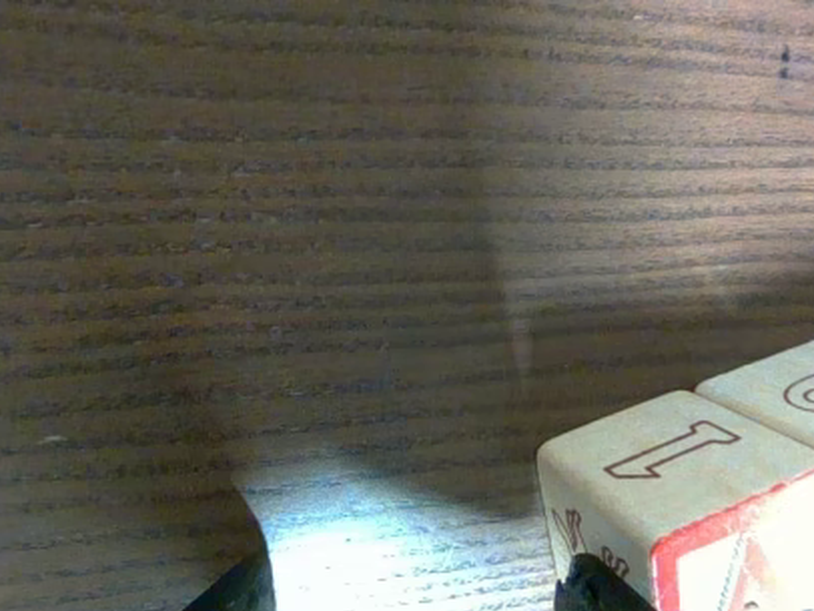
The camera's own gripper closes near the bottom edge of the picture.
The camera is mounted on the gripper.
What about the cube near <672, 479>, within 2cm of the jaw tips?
No
